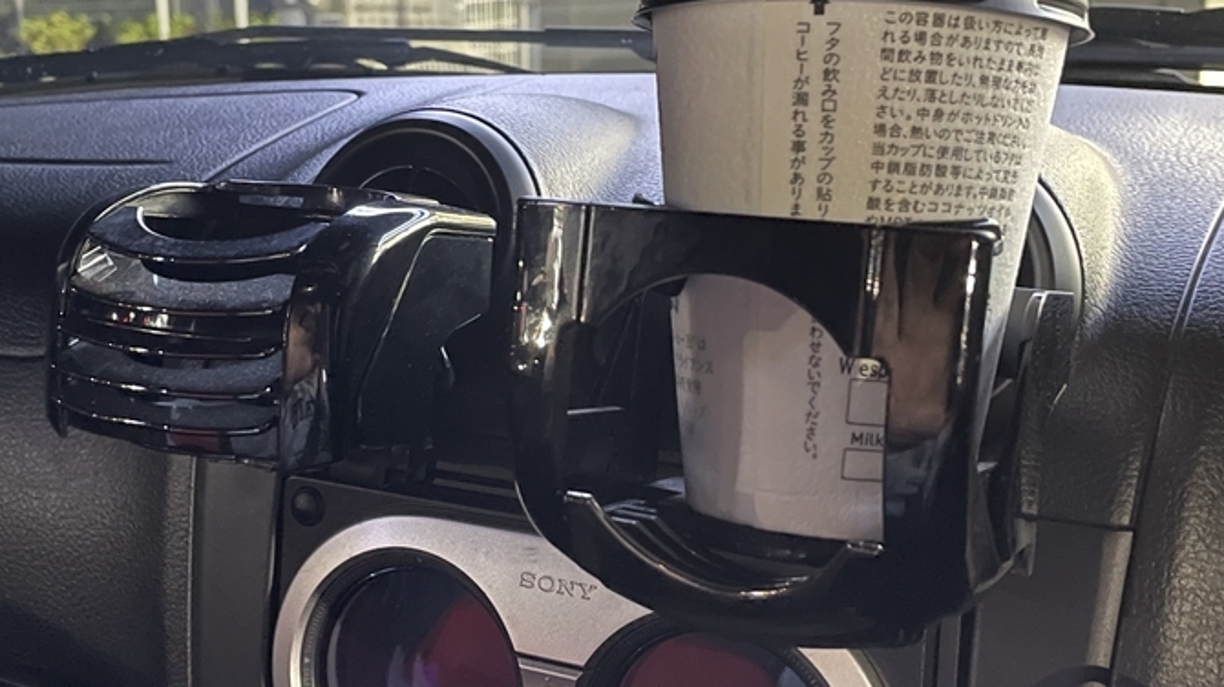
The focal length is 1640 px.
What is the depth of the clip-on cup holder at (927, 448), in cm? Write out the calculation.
Opposite edges: (507, 349), (1067, 349)
Physical size: about 12.2 cm
Size in the image = 1067 - 507 = 560 px
Distance from the camera = focal length * physical size / size in the image = 1640 * 12.2 / 560 = 35.7 cm
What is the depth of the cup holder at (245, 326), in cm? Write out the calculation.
Opposite edges: (59, 273), (477, 318)
Physical size: about 10.8 cm
Size in the image = sqrt((477 - 59)^2 + (318 - 273)^2) = 420 px
Distance from the camera = focal length * physical size / size in the image = 1640 * 10.8 / 420 = 42.2 cm
